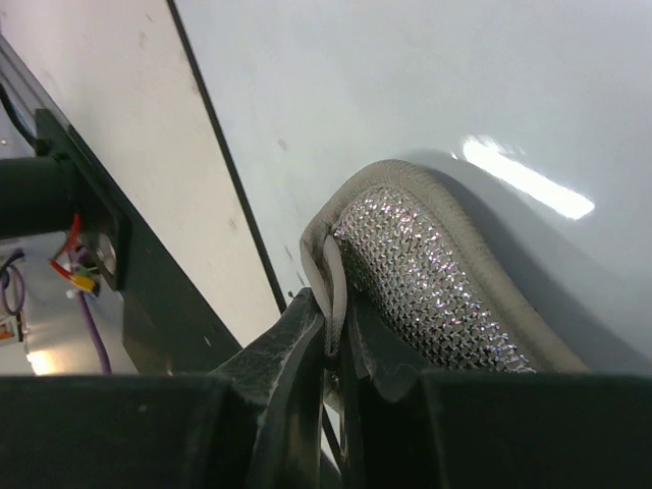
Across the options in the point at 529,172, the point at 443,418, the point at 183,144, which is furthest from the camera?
the point at 183,144

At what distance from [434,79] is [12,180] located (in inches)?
13.03

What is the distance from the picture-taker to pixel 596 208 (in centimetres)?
9.4

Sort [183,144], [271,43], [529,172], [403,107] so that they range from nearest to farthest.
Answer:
[529,172] → [403,107] → [271,43] → [183,144]

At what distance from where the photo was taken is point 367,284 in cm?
13.3

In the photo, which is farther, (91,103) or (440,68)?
(91,103)

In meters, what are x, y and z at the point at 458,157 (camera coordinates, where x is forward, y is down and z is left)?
(0.116, -0.023, -0.035)

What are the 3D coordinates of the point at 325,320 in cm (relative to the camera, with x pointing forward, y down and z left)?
(12.3, 2.1, 0.0)

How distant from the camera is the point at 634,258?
9.1 cm

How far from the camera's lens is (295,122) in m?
0.162

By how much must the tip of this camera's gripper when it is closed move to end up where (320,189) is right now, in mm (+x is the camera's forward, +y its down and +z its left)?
(9, -37, 4)

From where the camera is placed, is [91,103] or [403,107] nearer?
[403,107]

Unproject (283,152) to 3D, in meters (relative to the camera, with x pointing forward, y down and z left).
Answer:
(0.170, -0.035, 0.016)

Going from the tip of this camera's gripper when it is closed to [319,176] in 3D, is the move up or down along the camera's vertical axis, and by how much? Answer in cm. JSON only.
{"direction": "up", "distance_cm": 4.2}

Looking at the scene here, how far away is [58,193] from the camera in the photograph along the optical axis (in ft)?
1.134

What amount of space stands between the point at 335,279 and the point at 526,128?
6.4 cm

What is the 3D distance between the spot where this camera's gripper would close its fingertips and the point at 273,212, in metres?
0.050

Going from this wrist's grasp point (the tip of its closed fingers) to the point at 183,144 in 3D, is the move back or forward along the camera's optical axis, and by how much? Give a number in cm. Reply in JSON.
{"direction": "forward", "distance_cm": 8.3}

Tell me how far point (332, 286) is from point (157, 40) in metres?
0.180

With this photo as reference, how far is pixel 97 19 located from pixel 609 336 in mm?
331

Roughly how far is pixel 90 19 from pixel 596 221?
1.087 ft

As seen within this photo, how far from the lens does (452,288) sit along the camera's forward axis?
0.114m

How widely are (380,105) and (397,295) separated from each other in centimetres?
5.7

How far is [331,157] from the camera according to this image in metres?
0.151

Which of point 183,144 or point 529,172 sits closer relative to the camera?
point 529,172

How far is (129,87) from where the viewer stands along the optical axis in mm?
270

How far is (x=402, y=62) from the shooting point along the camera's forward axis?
0.124m
